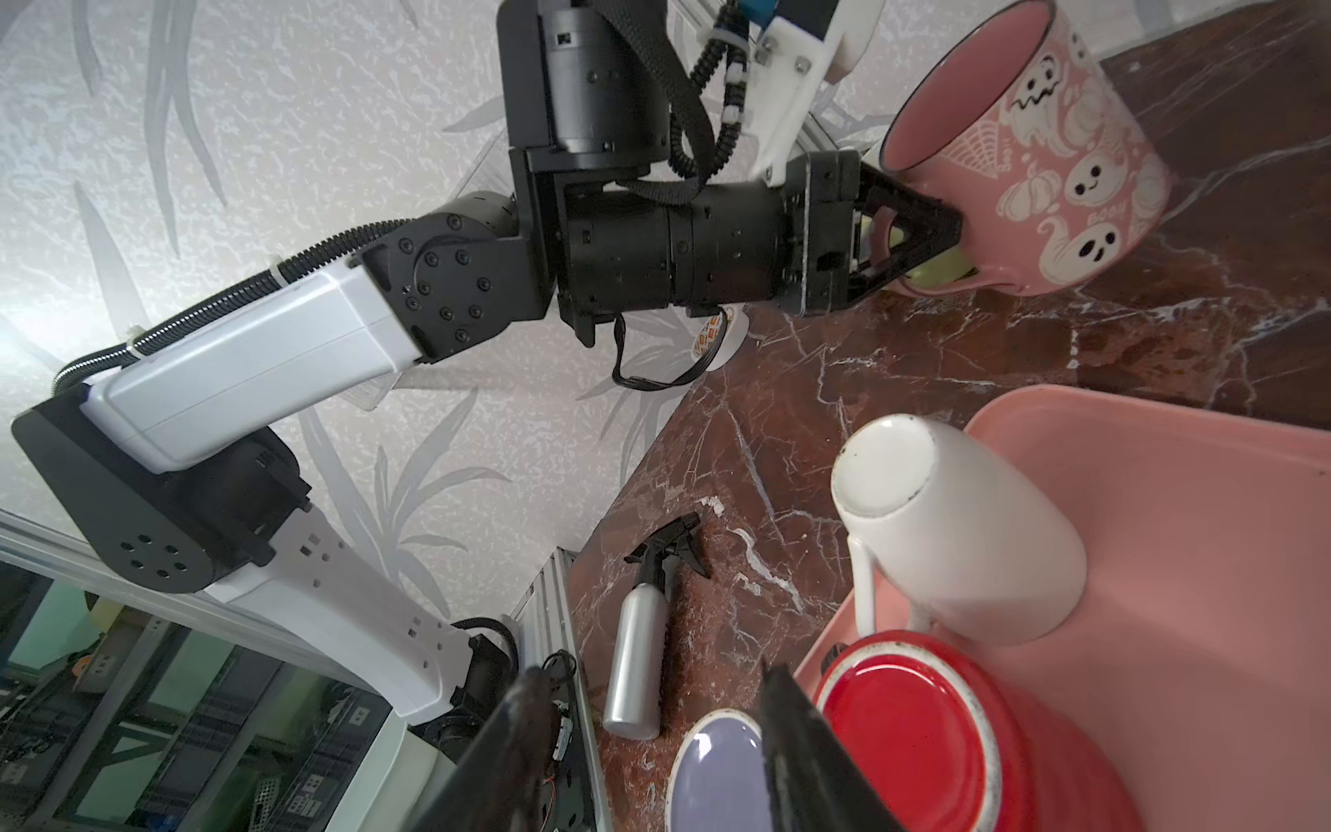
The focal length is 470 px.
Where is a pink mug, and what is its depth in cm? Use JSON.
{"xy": [1014, 136], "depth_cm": 21.9}
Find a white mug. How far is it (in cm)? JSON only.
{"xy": [968, 539], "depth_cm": 19.7}
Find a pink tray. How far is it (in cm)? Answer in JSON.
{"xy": [1185, 665], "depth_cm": 18.3}
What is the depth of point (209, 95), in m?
0.535
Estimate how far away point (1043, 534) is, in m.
0.205
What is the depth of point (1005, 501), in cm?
19.8
